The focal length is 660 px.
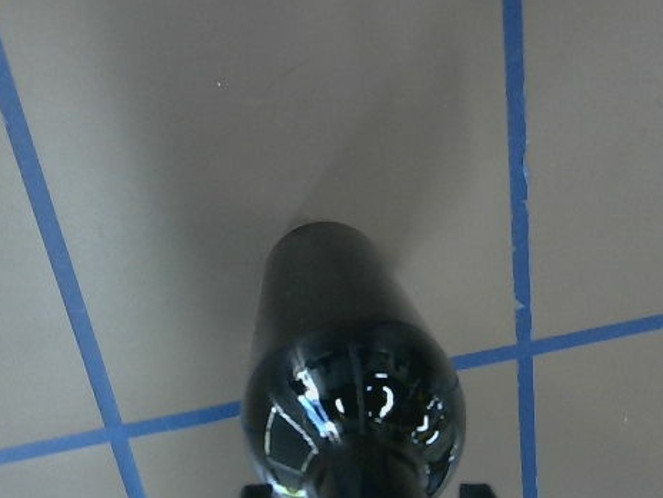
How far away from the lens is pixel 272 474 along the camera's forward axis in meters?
0.20

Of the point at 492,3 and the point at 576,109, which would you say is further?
the point at 576,109

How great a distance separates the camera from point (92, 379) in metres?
0.35

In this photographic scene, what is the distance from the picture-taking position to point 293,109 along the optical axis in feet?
1.06

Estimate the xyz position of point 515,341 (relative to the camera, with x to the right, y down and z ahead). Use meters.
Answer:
(0.107, 0.054, 0.384)

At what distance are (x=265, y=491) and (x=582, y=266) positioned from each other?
0.28m

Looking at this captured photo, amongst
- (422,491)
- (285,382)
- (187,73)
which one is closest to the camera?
(422,491)

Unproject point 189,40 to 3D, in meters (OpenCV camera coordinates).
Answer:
(-0.065, -0.095, 0.308)

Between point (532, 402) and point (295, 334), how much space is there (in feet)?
0.78

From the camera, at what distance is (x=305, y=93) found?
32.3cm

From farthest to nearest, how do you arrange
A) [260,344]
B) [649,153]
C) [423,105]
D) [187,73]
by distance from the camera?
1. [649,153]
2. [423,105]
3. [187,73]
4. [260,344]

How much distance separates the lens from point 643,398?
0.41 meters

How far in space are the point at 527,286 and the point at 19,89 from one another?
280 mm

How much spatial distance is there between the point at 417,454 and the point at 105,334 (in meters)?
0.21

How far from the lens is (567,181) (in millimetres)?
357

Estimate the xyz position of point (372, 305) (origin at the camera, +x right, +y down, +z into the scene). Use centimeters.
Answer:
(1.4, 1.9, 22.7)

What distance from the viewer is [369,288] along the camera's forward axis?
24.7 centimetres

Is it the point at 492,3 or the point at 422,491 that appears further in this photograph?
the point at 492,3

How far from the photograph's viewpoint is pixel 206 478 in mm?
386

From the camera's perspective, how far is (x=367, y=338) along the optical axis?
0.21m

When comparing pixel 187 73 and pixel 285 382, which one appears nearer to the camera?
pixel 285 382

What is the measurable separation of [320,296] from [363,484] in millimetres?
89

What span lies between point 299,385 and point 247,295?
0.517ft
